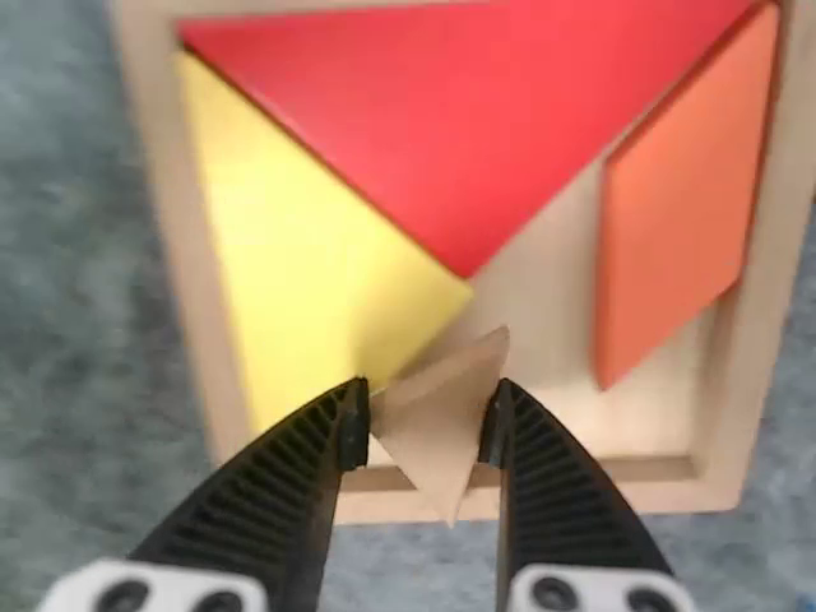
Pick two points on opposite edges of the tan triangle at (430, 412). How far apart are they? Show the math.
Real size ≈ 2.3 cm
Opposite edges: (376, 396), (481, 427)
Size in the image = √((481 - 376)² + (427 - 396)²) = 109 px
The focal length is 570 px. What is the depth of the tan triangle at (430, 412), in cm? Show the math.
Depth = focal length × real size / size in the image = 570 × 2.3 / 109 = 12.0 cm
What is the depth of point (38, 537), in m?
0.164
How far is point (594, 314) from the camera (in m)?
0.125
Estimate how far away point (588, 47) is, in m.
0.100
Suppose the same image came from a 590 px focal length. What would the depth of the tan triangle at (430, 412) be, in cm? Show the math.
Depth = focal length × real size / size in the image = 590 × 2.3 / 109 = 12.4 cm
